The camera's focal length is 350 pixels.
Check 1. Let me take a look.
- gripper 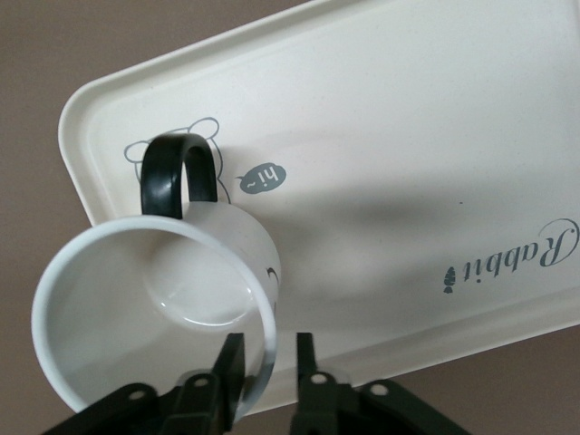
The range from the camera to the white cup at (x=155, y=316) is 21.4cm.
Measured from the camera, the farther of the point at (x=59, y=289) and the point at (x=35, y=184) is the point at (x=35, y=184).
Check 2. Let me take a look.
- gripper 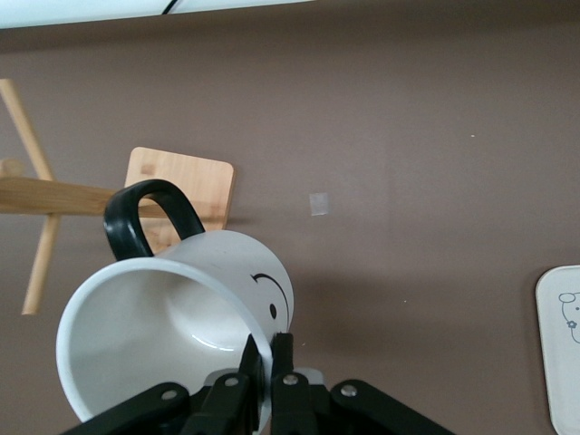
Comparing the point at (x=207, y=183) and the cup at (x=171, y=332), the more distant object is the point at (x=207, y=183).
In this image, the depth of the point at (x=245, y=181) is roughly 49.5cm.
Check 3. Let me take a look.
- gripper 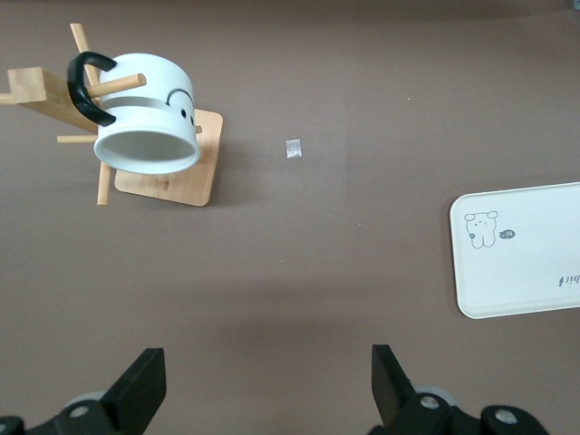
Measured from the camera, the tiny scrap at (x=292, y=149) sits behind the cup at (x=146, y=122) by 30.4cm.
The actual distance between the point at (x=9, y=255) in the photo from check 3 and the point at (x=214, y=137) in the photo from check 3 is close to 40.7cm.
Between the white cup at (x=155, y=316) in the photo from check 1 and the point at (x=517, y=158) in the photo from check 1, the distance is 23.7cm.
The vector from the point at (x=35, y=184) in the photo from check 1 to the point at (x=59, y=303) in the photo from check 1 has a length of 11.2cm.
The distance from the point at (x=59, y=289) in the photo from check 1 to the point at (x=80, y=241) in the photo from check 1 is 2.5cm.
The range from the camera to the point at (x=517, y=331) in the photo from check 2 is 43.9cm.
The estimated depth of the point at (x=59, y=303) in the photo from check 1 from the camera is 14.1cm.
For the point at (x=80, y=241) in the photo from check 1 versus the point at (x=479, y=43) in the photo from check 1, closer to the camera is the point at (x=80, y=241) in the photo from check 1.
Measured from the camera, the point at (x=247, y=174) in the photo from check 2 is 49.4cm away.
